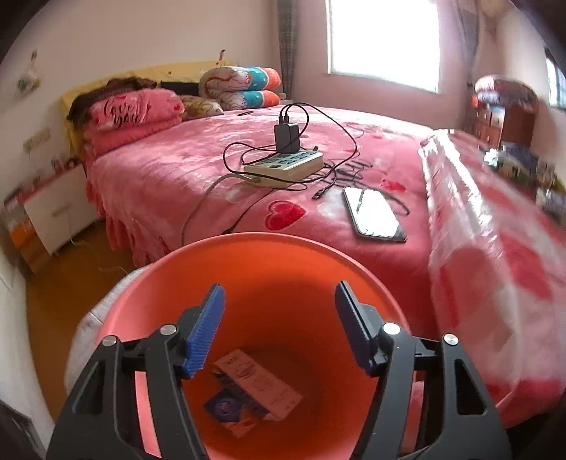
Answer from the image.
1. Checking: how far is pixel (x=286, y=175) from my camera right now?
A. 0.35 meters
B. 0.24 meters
A.
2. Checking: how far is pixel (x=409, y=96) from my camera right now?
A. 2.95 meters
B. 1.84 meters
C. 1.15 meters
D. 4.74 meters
B.
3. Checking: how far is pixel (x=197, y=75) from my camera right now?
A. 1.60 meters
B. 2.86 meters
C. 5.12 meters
A.
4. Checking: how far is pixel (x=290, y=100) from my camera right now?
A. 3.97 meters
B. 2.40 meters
B.
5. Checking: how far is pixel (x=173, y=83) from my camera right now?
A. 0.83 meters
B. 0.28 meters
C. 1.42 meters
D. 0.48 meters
C.
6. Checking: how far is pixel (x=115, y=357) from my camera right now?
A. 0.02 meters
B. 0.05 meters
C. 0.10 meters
B.
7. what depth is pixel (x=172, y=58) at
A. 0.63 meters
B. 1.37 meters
B.
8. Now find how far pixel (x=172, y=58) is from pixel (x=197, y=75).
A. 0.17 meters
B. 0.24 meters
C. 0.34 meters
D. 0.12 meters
C.
